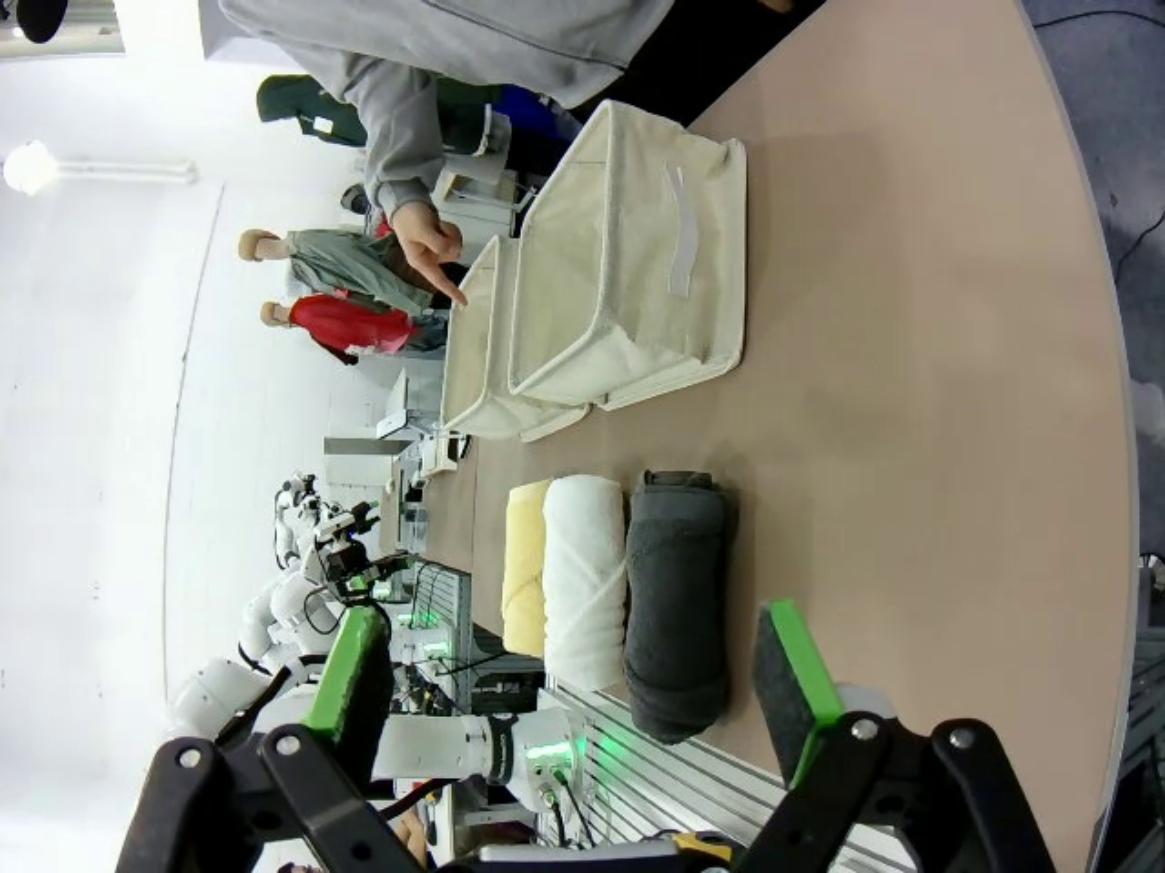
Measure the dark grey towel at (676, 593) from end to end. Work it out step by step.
Actual size ≈ 21.1 cm
Endpoints: (676, 473), (676, 741)
Apparent size = 741 - 473 = 268 px
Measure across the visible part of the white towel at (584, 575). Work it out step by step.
Actual size ≈ 21.3 cm
Endpoints: (584, 475), (584, 688)
Apparent size = 688 - 475 = 213 px
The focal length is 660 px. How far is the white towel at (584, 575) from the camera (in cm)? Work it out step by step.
Depth = focal length × actual size / apparent size = 660 × 21.3 / 213 = 66.0 cm
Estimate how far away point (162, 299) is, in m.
4.82
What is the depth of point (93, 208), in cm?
453.2
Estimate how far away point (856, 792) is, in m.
0.08
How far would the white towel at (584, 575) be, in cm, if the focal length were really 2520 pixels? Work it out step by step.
Depth = focal length × actual size / apparent size = 2520 × 21.3 / 213 = 252.0 cm
